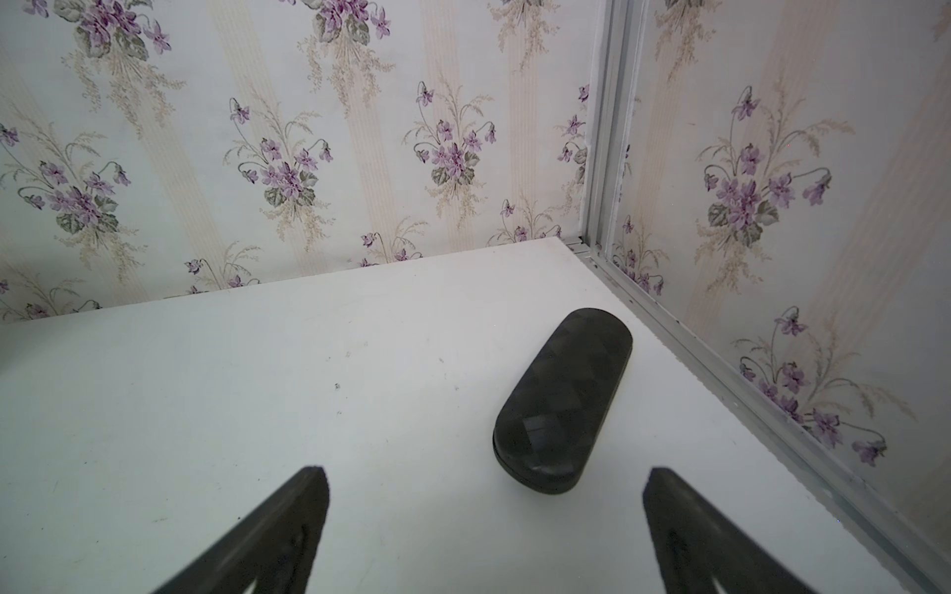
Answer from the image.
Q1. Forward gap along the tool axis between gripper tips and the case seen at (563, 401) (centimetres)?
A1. around 10.7 centimetres

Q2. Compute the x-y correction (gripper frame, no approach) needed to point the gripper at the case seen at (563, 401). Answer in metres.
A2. 0.056 metres right, then 0.070 metres down

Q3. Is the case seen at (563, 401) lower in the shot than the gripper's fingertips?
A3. no

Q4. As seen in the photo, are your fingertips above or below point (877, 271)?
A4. below

